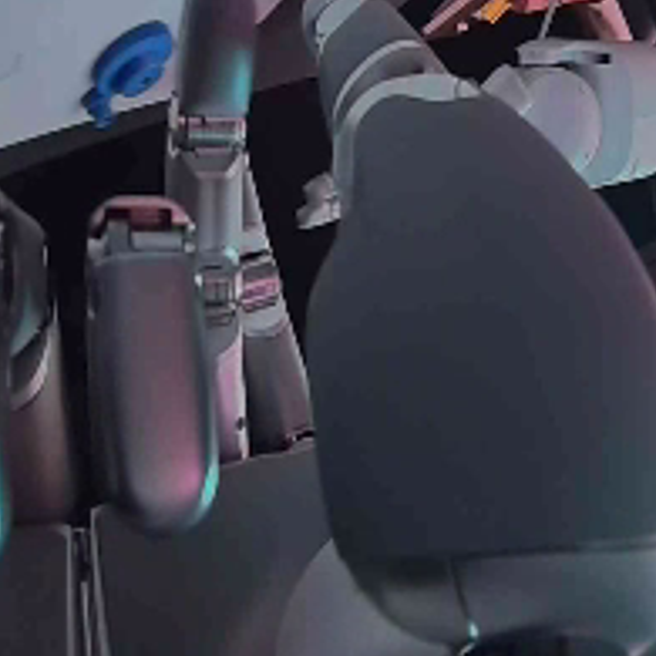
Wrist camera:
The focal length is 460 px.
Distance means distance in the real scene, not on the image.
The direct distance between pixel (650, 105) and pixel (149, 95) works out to 45.9 centimeters.
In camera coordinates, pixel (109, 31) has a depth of 22.1 centimeters.
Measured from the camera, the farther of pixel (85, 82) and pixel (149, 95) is pixel (149, 95).
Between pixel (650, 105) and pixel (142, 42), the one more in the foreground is pixel (142, 42).
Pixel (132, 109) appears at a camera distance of 35.5 centimeters.
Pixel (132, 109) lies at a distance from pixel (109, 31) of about 14.1 centimeters.
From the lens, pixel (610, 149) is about 34.9 centimeters away.
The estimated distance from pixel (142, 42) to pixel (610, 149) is 38.8 centimeters.
